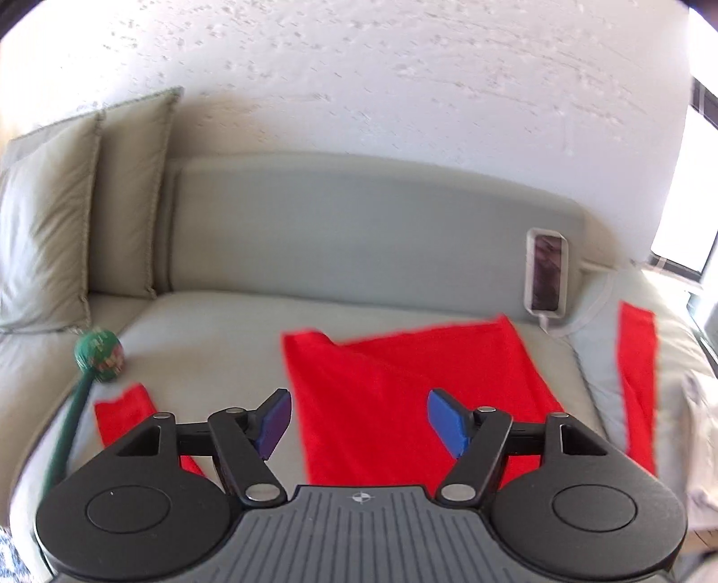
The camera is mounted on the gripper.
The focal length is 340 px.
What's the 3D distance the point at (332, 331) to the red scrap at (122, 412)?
34.8 cm.

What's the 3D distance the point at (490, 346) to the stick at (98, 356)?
60.9 cm.

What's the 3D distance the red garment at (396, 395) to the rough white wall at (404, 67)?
62.2 cm.

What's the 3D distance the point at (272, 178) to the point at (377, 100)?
27.2 cm.

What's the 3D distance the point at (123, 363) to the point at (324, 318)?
35.2 cm.

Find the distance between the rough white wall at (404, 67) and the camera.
53.8 cm.

